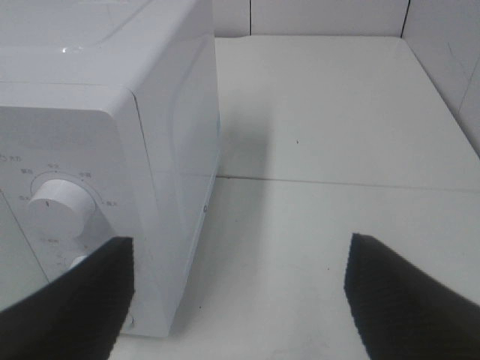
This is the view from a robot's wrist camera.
How big is the gap between the gripper tips and the round button at <61, 206>? 15.4cm.
